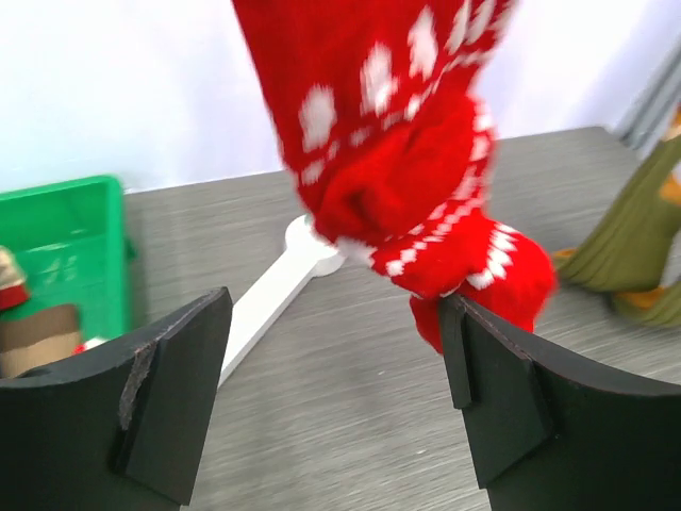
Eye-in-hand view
How far am I from the green tray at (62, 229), measured at the fingertips?
Answer:
Approximately 358 mm.
